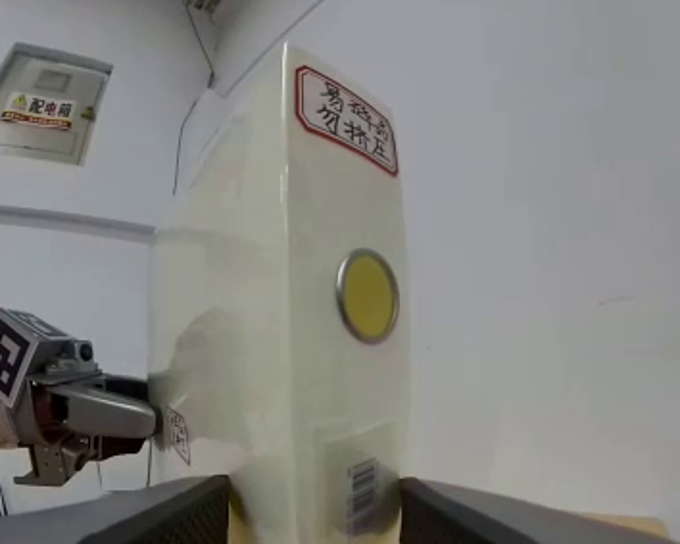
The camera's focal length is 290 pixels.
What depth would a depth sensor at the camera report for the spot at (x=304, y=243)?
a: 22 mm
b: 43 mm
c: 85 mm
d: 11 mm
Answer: c
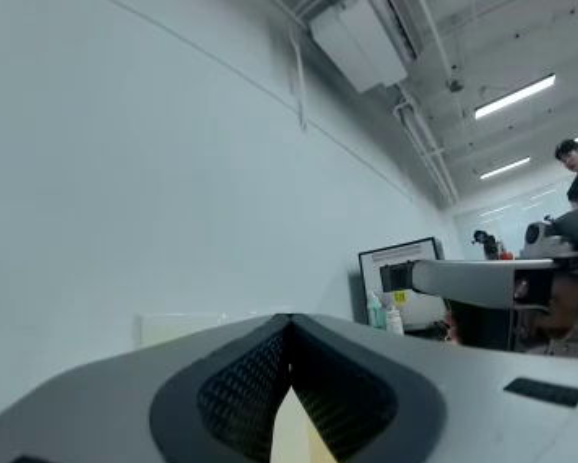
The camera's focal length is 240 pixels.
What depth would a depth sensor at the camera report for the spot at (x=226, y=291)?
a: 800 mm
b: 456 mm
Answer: a
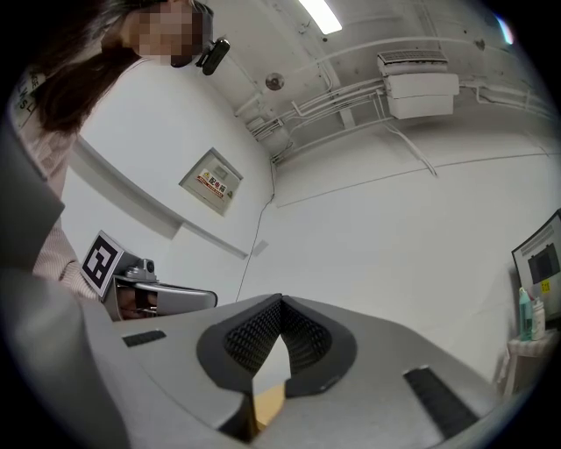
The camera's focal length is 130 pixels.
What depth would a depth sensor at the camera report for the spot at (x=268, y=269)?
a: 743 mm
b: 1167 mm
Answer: b
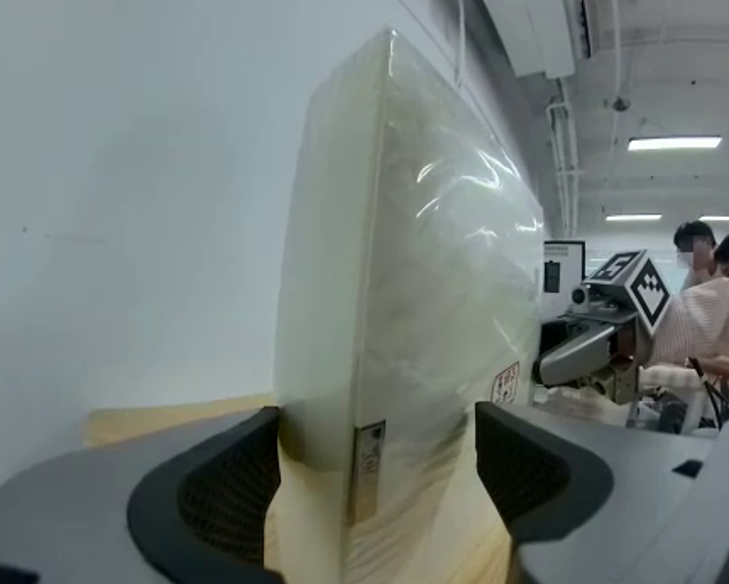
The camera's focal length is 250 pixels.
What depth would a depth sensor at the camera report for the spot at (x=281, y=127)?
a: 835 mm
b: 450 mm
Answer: b
